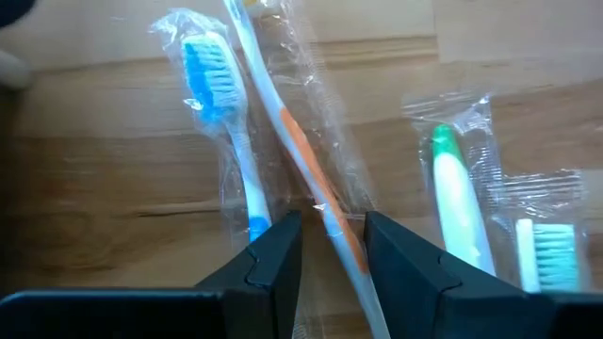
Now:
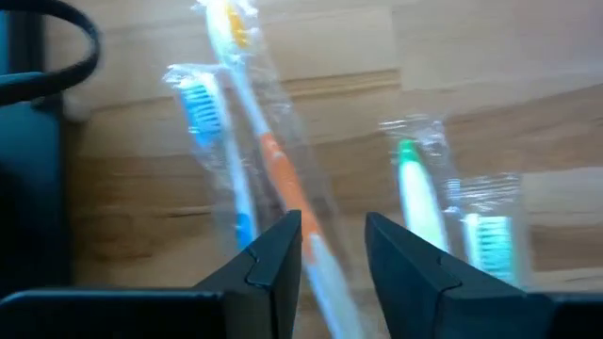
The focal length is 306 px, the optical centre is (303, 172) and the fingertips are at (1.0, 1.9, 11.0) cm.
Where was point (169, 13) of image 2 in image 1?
out of view
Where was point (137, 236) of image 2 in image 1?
[96, 241]
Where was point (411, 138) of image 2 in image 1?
[448, 123]
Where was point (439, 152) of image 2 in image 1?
[483, 140]
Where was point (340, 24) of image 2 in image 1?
out of view
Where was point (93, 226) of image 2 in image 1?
[39, 227]
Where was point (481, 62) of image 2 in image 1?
[537, 30]
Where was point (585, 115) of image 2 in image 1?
out of view
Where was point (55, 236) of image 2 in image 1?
out of view
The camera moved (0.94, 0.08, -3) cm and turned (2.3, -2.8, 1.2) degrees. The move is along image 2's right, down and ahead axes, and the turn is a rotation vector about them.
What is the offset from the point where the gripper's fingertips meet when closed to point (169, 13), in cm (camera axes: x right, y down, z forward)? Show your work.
In image 1: out of view, so can't triangulate
Depth ~ 14.5 cm
Right of the camera ~ -6.5 cm
Down from the camera ~ -7.6 cm
Offset = (right, down, depth) - fingertips = (-6.5, -7.6, 14.5) - (1.0, 1.9, 11.0) = (-7.5, -9.5, 3.5) cm
Between the fingers? no
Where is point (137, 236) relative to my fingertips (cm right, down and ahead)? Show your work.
In image 1: (96, 241)
Lens distortion: small
Corrected for the turn = (96, 241) rotated by (-2.3, 2.8, -1.2) degrees = (117, 256)
Parallax in x = 117 - 137 = -20 px
Pixels from centre = 117 - 303 = -186 px
Depth = (focal length * move right - pixels from centre * move ahead) / parallax = (306 * 0.94 - (-186) * (-3)) / (-20) = (287.64 - 558) / (-20) = -270.36 / (-20) = 13.5 cm
Right of the camera = (x - centre x) * depth / focal length = (137 - 303) * 13.5 / 306 = -7.3 cm
Down from the camera = (y - centre y) * depth / focal length = (236 - 172) * 13.5 / 306 = 2.8 cm
Offset = (right, down, depth) - fingertips = (-7.3, 2.8, 13.5) - (1.0, 1.9, 11.0) = (-8.3, 0.9, 2.5) cm
Between the fingers? no
